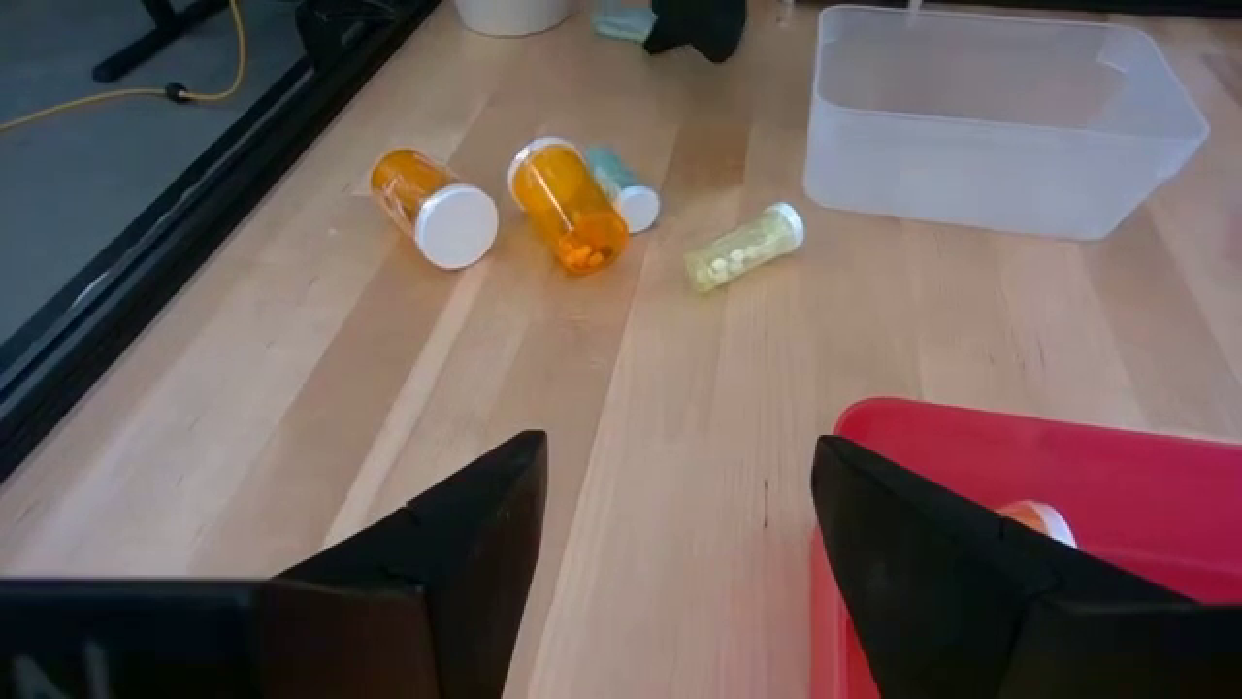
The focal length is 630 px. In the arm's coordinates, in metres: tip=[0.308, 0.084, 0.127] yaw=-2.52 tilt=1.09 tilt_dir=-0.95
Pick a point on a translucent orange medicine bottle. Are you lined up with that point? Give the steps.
Translucent orange medicine bottle: pixel (554, 187)
Spot straight below the gripper: (662, 687)
Offset right in the picture ≈ -0.050 m
Offset up in the picture ≈ 0.230 m
Picture right, in the arm's axes = (cos(yaw), sin(yaw)) = (cos(-2.52), sin(-2.52)) = (-0.813, -0.582)
Picture up, in the arm's axes = (-sin(yaw), cos(yaw)) = (0.582, -0.813)
Move = offset right × picture right + offset up × picture up = -0.050 × (-0.813, -0.582) + 0.230 × (0.582, -0.813) = (0.175, -0.158) m
Target = tip + move = (0.308, 0.084) + (0.175, -0.158) = (0.483, -0.074) m
Distance to move = √(0.175² + (-0.158)²) = 0.236 m
Lined up (within 0.02 m)? 0.236 ≥ 0.02, so no
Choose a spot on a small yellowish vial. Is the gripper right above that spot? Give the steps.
Small yellowish vial: pixel (765, 239)
Spot straight below the gripper: (662, 687)
Offset right in the picture ≈ 0.062 m
Offset up in the picture ≈ 0.210 m
Picture right, in the arm's axes = (cos(yaw), sin(yaw)) = (cos(-2.52), sin(-2.52)) = (-0.813, -0.582)
Picture up, in the arm's axes = (-sin(yaw), cos(yaw)) = (0.582, -0.813)
Move = offset right × picture right + offset up × picture up = 0.062 × (-0.813, -0.582) + 0.210 × (0.582, -0.813) = (0.072, -0.207) m
Target = tip + move = (0.308, 0.084) + (0.072, -0.207) = (0.380, -0.123) m
Distance to move = √(0.072² + (-0.207)²) = 0.219 m
Lined up (within 0.02 m)? 0.219 ≥ 0.02, so no
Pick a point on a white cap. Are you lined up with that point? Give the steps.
White cap: pixel (455, 224)
Spot straight below the gripper: (662, 687)
Offset right in the picture ≈ -0.101 m
Offset up in the picture ≈ 0.210 m
Picture right, in the arm's axes = (cos(yaw), sin(yaw)) = (cos(-2.52), sin(-2.52)) = (-0.813, -0.582)
Picture up, in the arm's axes = (-sin(yaw), cos(yaw)) = (0.582, -0.813)
Move = offset right × picture right + offset up × picture up = -0.101 × (-0.813, -0.582) + 0.210 × (0.582, -0.813) = (0.204, -0.112) m
Target = tip + move = (0.308, 0.084) + (0.204, -0.112) = (0.512, -0.028) m
Distance to move = √(0.204² + (-0.112)²) = 0.233 m
Lined up (within 0.02 m)? 0.233 ≥ 0.02, so no
